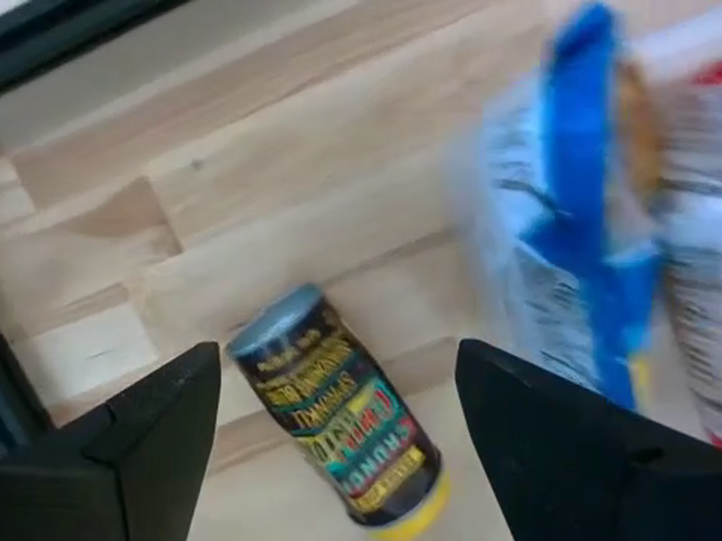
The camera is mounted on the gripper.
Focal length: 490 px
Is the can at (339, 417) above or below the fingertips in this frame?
Below.
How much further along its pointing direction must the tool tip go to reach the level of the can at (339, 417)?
70 mm.
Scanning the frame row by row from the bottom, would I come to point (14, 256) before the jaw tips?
No.
